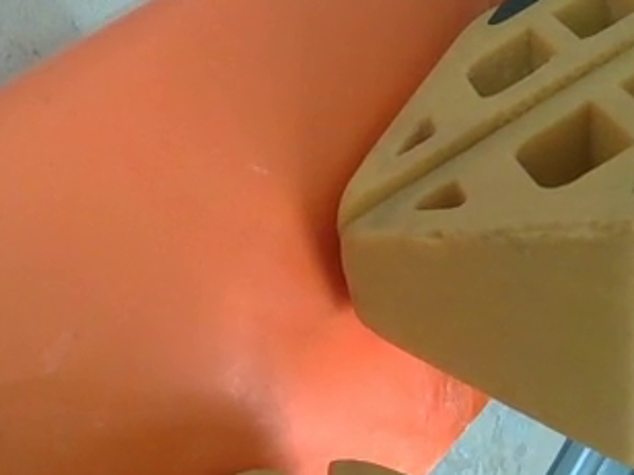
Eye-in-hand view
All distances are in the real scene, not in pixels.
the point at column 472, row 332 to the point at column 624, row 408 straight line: 1.7 cm
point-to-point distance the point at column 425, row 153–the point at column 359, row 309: 2.1 cm
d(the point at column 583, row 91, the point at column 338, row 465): 4.9 cm
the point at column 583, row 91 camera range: 8.7 cm
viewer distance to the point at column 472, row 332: 9.0 cm
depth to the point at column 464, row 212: 8.4 cm
